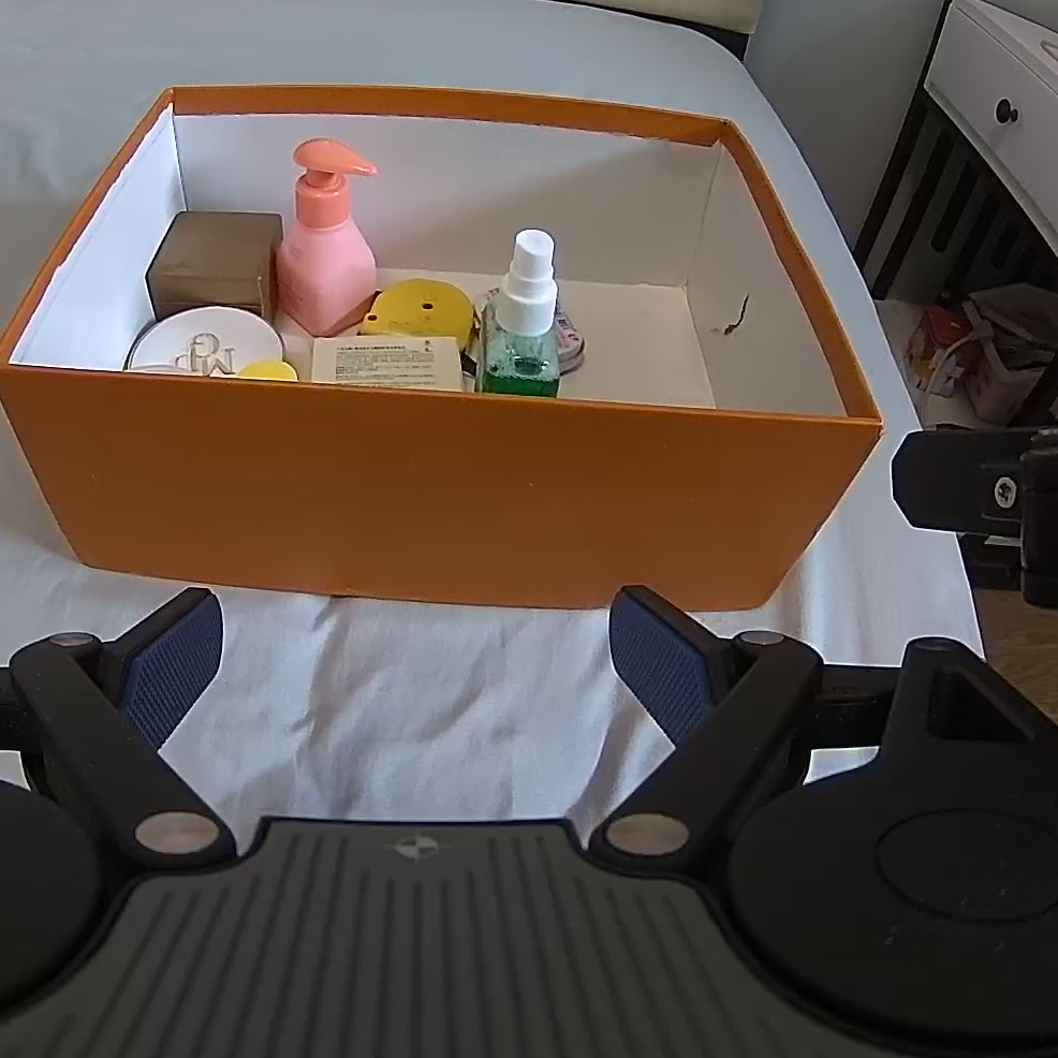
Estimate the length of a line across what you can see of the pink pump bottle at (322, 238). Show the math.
Actual span ≈ 4.0 cm
Edge pixels: (282, 238), (364, 238)
Span in pixels = 364 - 282 = 82 px
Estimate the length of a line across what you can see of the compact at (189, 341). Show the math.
Actual span ≈ 6.8 cm
Edge pixels: (137, 341), (279, 341)
Span in pixels = 279 - 137 = 142 px
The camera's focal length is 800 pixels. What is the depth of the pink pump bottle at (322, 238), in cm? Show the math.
Depth = focal length · actual span / span in pixels = 800 · 4.0 / 82 = 39.0 cm
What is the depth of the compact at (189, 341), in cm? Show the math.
Depth = focal length · actual span / span in pixels = 800 · 6.8 / 142 = 38.3 cm
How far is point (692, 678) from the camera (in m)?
0.10
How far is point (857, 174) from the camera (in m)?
0.98
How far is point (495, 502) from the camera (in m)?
0.26
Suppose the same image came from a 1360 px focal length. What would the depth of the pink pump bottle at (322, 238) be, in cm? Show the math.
Depth = focal length · actual span / span in pixels = 1360 · 4.0 / 82 = 66.3 cm
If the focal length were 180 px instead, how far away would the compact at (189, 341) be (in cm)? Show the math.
Depth = focal length · actual span / span in pixels = 180 · 6.8 / 142 = 8.6 cm
